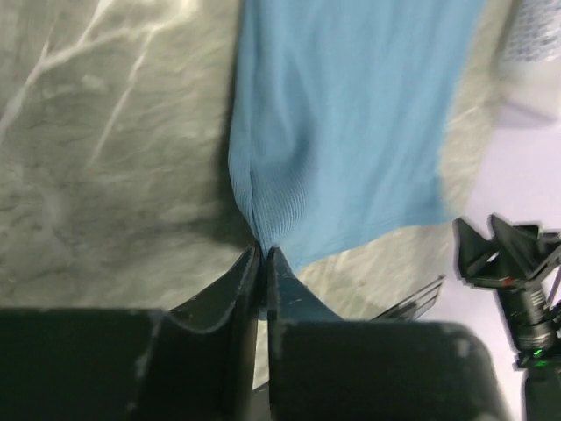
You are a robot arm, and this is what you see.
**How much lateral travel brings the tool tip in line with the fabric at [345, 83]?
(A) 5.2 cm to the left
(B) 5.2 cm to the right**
B

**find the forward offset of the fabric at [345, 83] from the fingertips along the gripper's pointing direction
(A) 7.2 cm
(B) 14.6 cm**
B

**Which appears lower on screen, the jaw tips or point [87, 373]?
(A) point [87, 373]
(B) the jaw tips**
A

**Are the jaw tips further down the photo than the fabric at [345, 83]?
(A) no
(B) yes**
B

